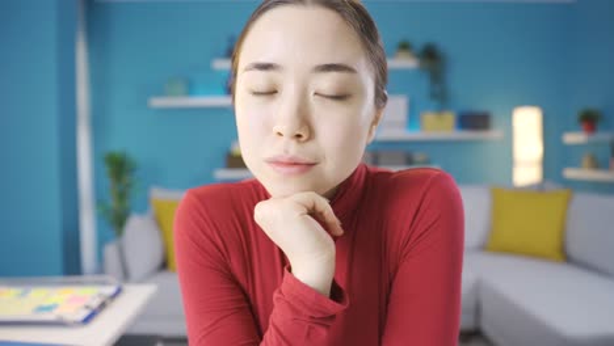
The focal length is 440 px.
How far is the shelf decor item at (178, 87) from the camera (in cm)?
469.9
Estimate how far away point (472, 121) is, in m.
4.773
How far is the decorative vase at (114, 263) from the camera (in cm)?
269.3
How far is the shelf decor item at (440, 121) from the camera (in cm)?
479.3
